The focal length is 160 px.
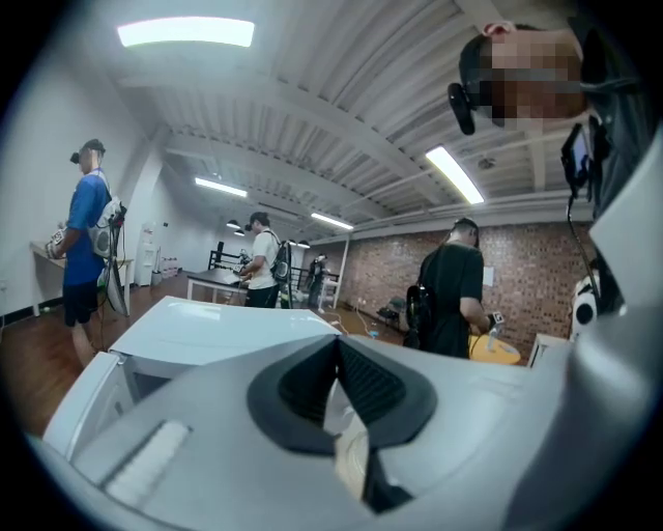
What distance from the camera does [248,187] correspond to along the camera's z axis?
3.332 metres

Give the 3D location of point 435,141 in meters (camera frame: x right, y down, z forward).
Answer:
(1.144, -1.363, 1.283)

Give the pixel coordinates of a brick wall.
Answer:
(523,259)

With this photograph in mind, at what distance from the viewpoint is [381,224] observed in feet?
11.413

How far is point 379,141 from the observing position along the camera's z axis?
141.2 cm

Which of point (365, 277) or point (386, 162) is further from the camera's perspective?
point (365, 277)

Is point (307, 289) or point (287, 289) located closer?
point (287, 289)

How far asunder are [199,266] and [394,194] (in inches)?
212.23

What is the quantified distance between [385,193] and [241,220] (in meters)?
3.988

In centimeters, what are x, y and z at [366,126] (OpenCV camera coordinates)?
(35.5, -146.0, 131.6)

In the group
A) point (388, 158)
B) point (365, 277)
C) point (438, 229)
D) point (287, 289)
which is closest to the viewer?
point (287, 289)

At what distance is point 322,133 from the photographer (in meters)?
1.564

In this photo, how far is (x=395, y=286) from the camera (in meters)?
3.098

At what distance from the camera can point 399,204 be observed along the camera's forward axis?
2.993m

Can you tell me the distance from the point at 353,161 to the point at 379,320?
10.119ft

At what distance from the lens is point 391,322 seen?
294.7 cm

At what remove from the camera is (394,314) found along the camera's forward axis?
8.800 ft

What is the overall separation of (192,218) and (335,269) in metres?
4.509
